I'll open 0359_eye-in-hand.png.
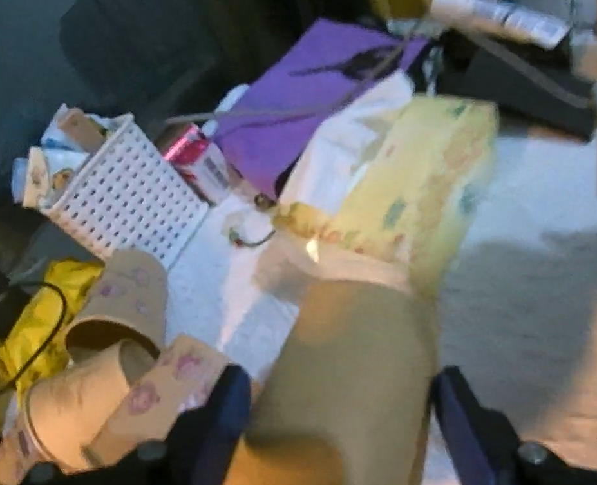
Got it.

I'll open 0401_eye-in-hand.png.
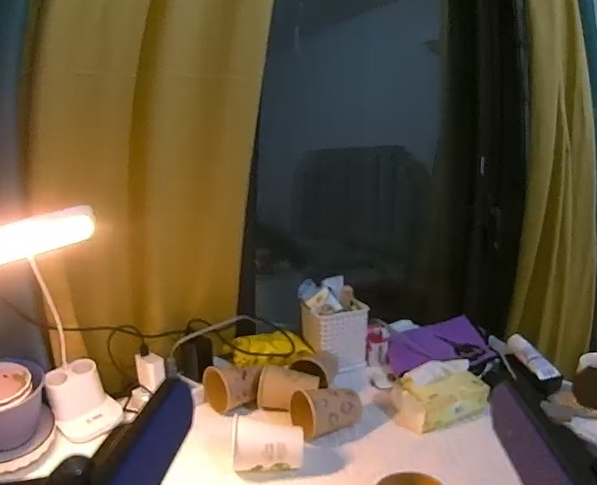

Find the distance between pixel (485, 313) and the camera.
about 1181 millimeters
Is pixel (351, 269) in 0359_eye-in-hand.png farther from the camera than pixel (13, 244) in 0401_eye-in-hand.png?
no
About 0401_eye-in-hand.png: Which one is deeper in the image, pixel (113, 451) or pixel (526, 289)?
pixel (526, 289)
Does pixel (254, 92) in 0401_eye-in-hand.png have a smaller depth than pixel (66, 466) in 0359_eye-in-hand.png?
no
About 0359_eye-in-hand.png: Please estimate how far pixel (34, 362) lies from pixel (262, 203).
about 222 millimeters
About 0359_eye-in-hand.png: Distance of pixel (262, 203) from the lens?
about 310 millimeters
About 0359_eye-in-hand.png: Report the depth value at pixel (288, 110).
about 328 millimeters
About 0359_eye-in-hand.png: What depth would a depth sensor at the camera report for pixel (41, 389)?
about 199 millimeters
